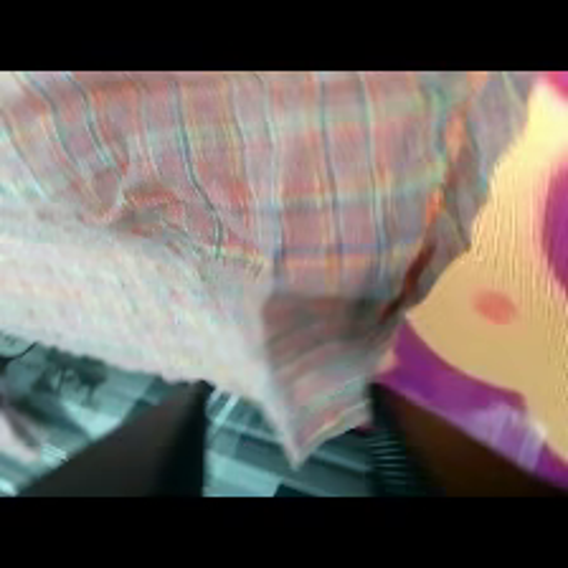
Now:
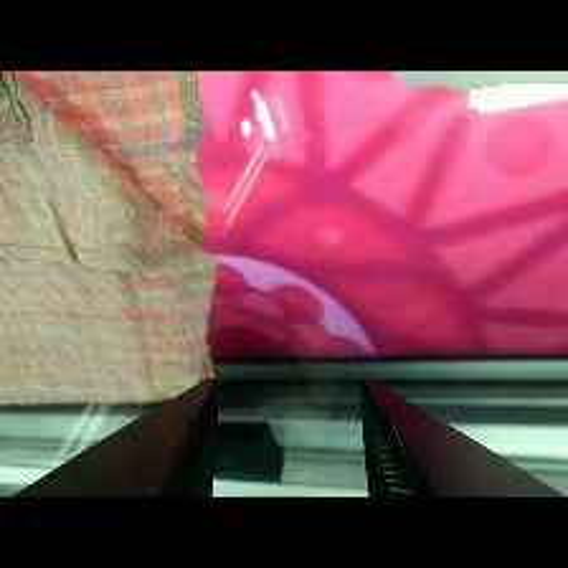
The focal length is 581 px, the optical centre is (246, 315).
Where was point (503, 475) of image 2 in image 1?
on the gripper
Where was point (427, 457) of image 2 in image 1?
on the gripper
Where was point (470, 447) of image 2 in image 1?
on the gripper
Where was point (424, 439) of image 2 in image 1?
on the gripper
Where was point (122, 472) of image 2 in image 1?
on the gripper
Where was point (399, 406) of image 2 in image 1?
on the gripper
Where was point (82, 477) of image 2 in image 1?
on the gripper
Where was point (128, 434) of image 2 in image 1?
on the gripper
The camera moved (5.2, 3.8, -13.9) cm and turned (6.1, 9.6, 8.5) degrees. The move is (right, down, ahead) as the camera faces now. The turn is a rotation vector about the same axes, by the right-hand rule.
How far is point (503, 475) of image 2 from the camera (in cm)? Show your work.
In image 1: it moves with the camera, so can't triangulate
Depth: about 11.2 cm
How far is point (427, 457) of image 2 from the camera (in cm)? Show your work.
In image 1: it moves with the camera, so can't triangulate
Depth: about 12.4 cm
